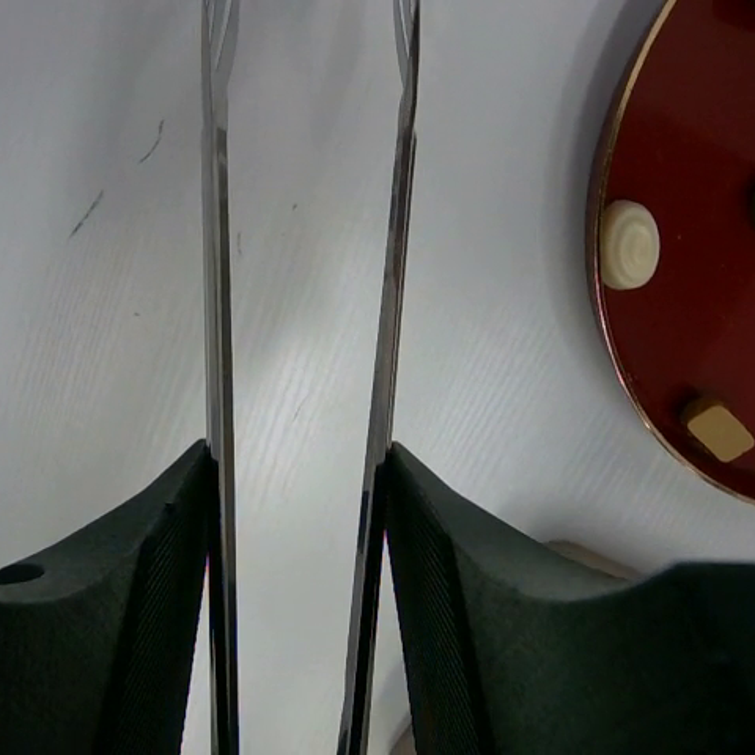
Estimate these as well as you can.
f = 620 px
I'd like to know the width of the cream round candy.
A. 1 inch B. 5 inches C. 2 inches D. 3 inches
Answer: A.
distance camera the cream round candy
A. 10 inches B. 22 inches C. 5 inches
Answer: A.
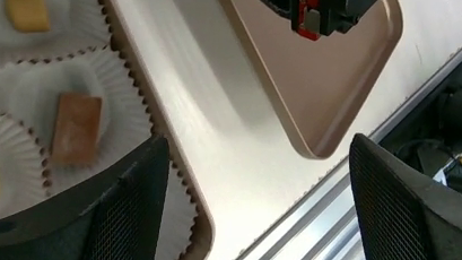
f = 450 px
distance camera the small brown chocolate at column 76, row 138
A. 9 inches B. 4 inches
Answer: A.
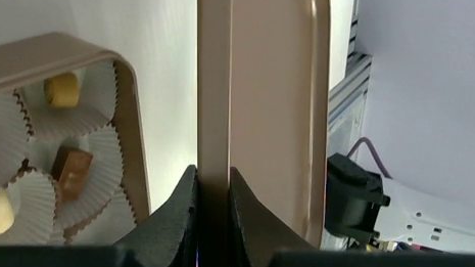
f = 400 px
distance camera the small brown chocolate at column 73, row 162
A. 11 inches B. 17 inches C. 7 inches D. 28 inches
Answer: A.
